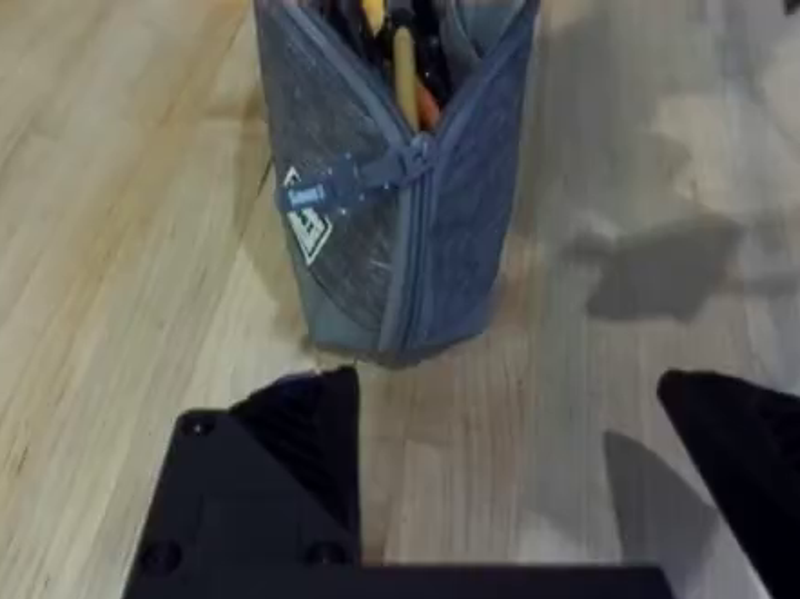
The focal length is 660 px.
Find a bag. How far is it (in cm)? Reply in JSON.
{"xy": [396, 196], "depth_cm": 22.1}
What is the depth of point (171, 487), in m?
0.14
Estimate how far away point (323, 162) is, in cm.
24.4
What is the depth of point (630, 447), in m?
0.26
